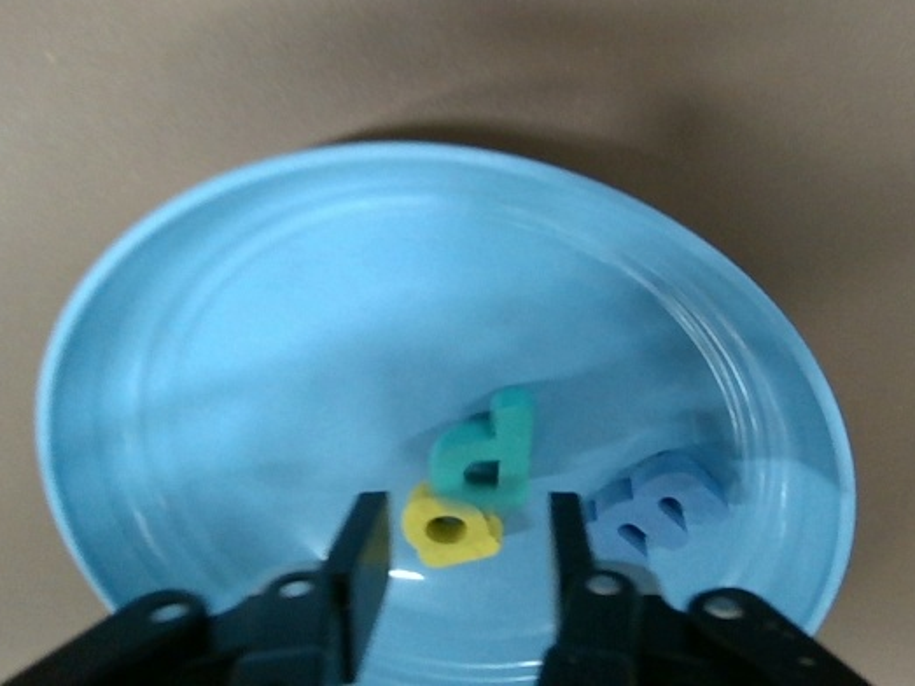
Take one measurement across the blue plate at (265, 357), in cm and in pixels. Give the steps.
Real size ≈ 17.9 cm
Edges: (38, 418), (834, 407)
Size in pixels = √((834 − 38)² + (418 − 407)²) = 796 px
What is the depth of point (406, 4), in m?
0.14
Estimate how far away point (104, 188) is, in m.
0.16
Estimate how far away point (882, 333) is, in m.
0.16
